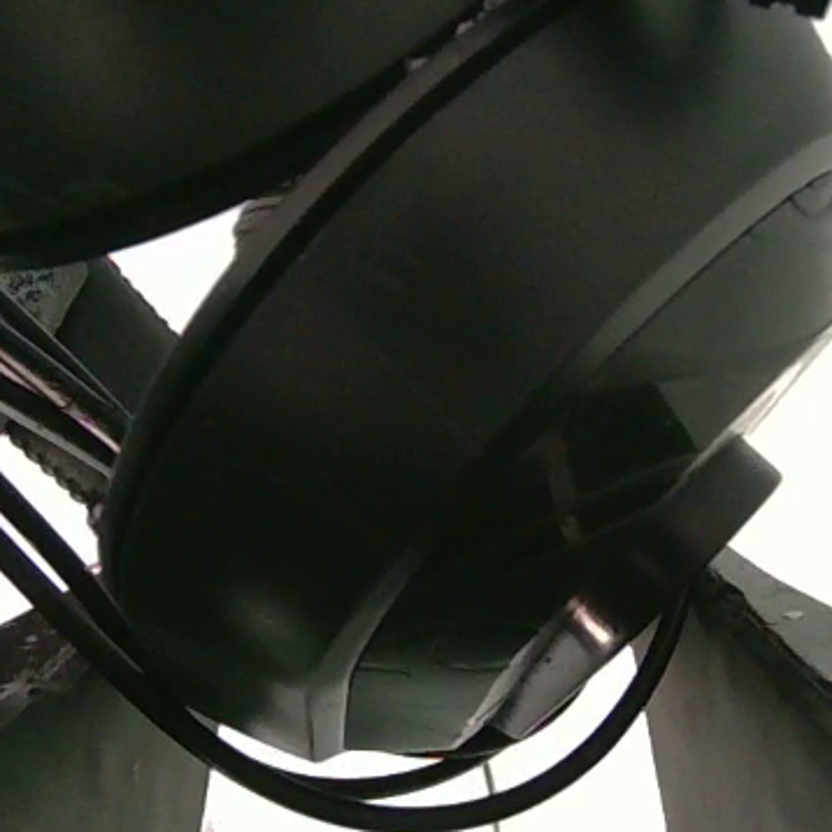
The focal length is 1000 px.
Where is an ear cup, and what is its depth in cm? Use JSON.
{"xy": [435, 472], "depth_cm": 7.9}
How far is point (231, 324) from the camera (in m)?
0.078
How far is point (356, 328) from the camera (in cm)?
7.8
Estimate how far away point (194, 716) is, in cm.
9.7
